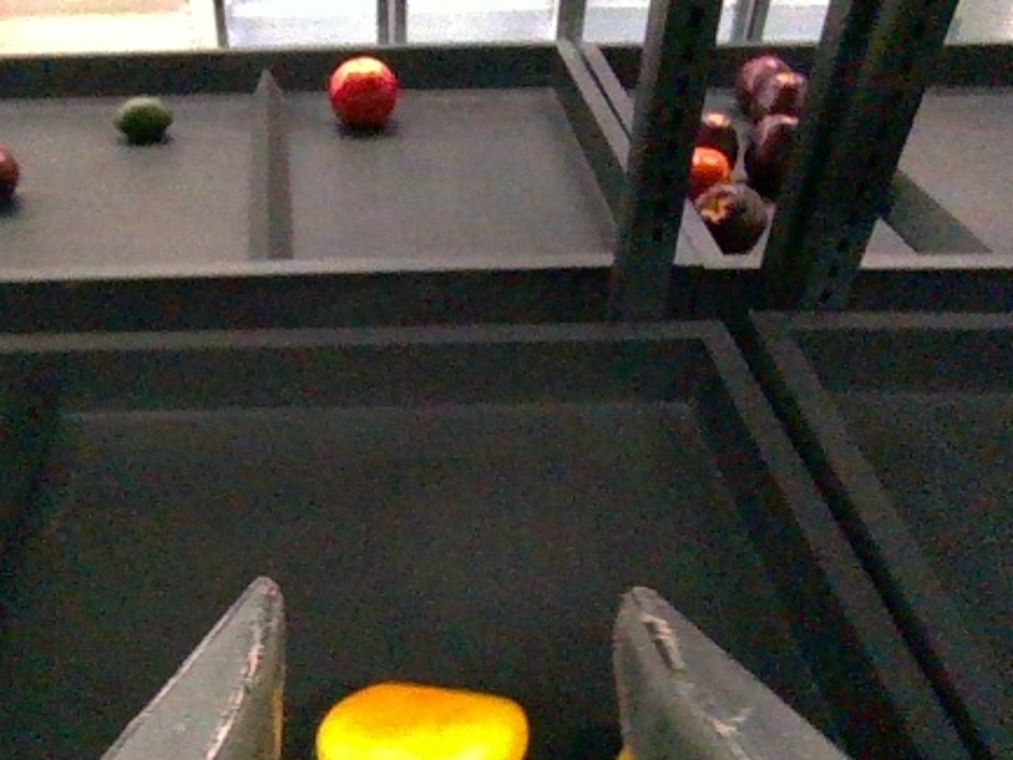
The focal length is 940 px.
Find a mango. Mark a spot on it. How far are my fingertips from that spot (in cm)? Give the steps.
Where the fingertips would meet: at (443, 618), depth ≈ 10.0 cm
Mango: at (403, 742), depth ≈ 53.3 cm
Forward = object depth - fingertip depth = 53.3 - 10.0 = 43.3 cm
Right of the fingertips ≈ 1.1 cm
Down from the fingertips ≈ 16.9 cm
Distance = √(forward² + right² + down²) = √(43.3² + 1.1² + 16.9²) = 46.5 cm
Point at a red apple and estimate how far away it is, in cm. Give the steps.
Position in the image: (361, 87)
Edges: (354, 128), (371, 58)
Size in pixels = √((371 - 354)² + (128 - 58)²) = 72 px
Physical size ≈ 10.6 cm
Distance = focal length × physical size / size in pixels = 940 × 10.6 / 72 = 138.4 cm
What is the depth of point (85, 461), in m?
0.810
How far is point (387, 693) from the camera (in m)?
0.565
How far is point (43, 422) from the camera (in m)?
0.836
